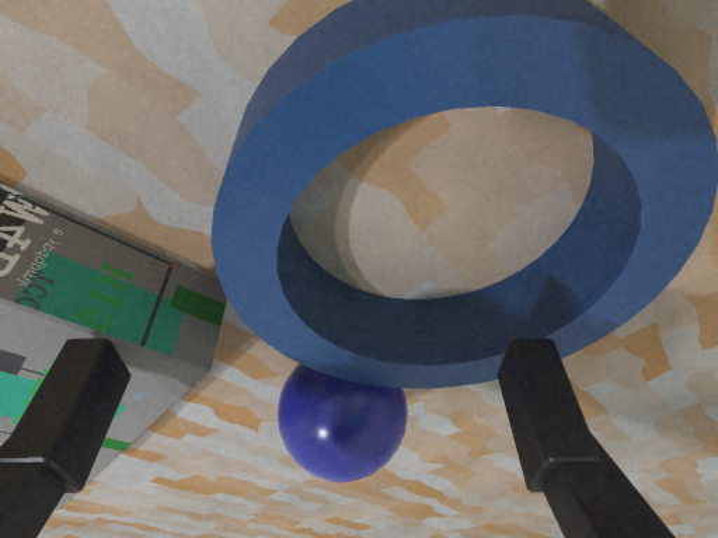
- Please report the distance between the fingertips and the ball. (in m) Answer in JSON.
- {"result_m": 0.038}
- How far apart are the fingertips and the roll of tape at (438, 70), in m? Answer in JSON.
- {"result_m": 0.064}
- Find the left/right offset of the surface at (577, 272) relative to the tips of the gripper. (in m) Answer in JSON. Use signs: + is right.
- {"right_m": 0.066}
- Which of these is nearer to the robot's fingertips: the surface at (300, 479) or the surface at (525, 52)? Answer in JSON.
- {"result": "surface at (525, 52)"}
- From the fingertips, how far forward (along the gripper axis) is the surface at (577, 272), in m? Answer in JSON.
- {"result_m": 0.024}
